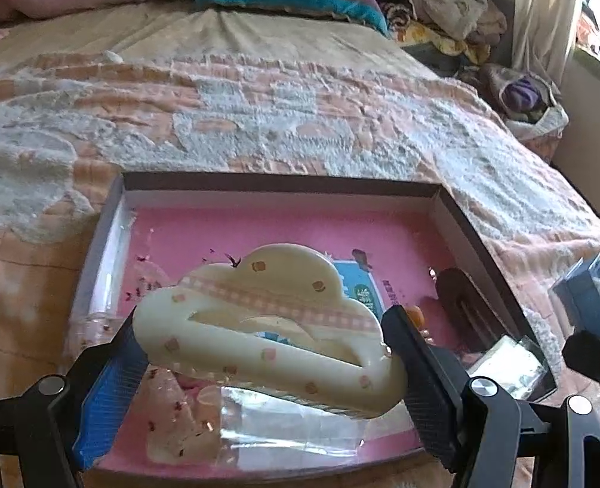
Ranking the spot at pixel 551,79 and the spot at pixel 184,23 by distance from the camera, which comes out farther? -> The spot at pixel 551,79.
What's the distance to the spot at pixel 246,21 from the camera position? -> 83.5 cm.
From the camera, how far is the spot at pixel 498,5? -> 136.9 cm.
checking depth order, the spot at pixel 415,22 or the spot at pixel 577,195 nearer the camera? -> The spot at pixel 577,195.
